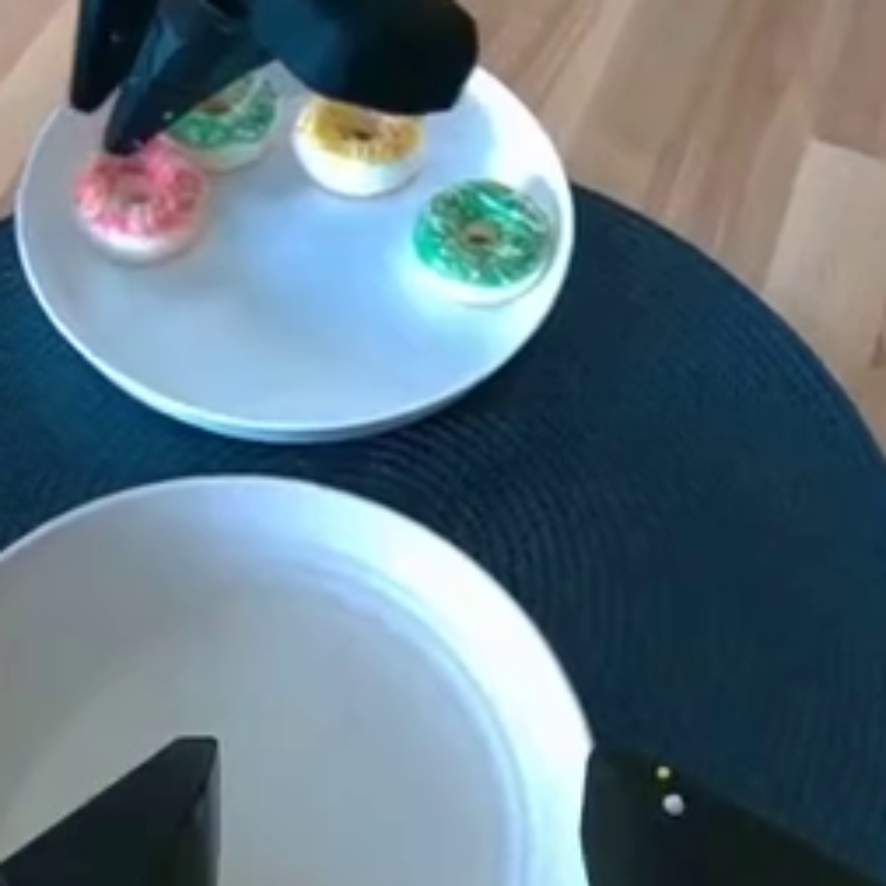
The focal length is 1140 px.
Q1. Is the tiny green donut @ (481,225) narrow enough to grasp if the fingers open to 100 millimeters?
A: No
B: Yes
A1. B

Q2. Locate the tiny green donut @ (481,225) first; is the tiny pink donut @ (141,194) on its left or right side in the image?
A: left
B: right
A2. A

Q3. The white plate @ (239,611) won't move. To reach it, does the tiny pink donut @ (141,194) go up or down in the image?
A: down
B: up
A3. A

Q4. To bring the tiny green donut @ (481,225) to the white plate @ (239,611), should the robot move it toward the left or the right side of the image?
A: left
B: right
A4. A

